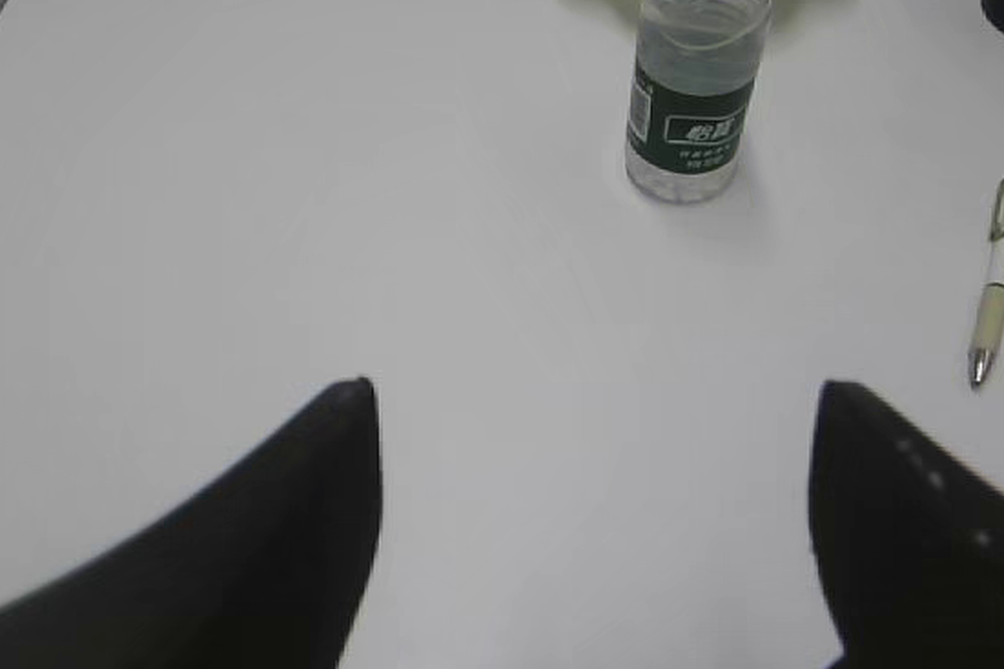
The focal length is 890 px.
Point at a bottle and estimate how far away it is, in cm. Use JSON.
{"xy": [704, 22], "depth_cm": 37.3}
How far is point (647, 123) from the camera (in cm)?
42.4
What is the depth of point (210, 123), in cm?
48.8
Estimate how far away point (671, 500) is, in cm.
35.0
